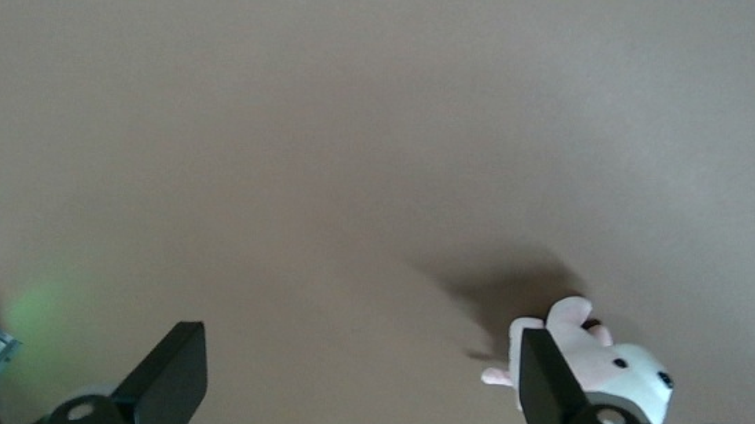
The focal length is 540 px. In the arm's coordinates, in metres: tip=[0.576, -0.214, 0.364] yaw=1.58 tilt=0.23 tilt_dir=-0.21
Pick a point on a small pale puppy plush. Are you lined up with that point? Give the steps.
Small pale puppy plush: pixel (620, 373)
Where the gripper would land: (404, 107)
Gap right in the picture ≈ 0.174 m
Gap up in the picture ≈ -0.188 m
Picture right, in the arm's axes = (cos(yaw), sin(yaw)) = (cos(1.58), sin(1.58)) = (-0.009, 1.000)
Picture up, in the arm's axes = (-sin(yaw), cos(yaw)) = (-1.000, -0.009)
Move = gap right × picture right + gap up × picture up = 0.174 × (-0.009, 1.000) + (-0.188) × (-1.000, -0.009) = (0.186, 0.176) m
New position = tip + move = (0.576, -0.214) + (0.186, 0.176) = (0.762, -0.038) m
Length of the move = √(0.186² + 0.176²) = 0.256 m
Lined up (within 0.02 m)? 0.256 ≥ 0.02, so no
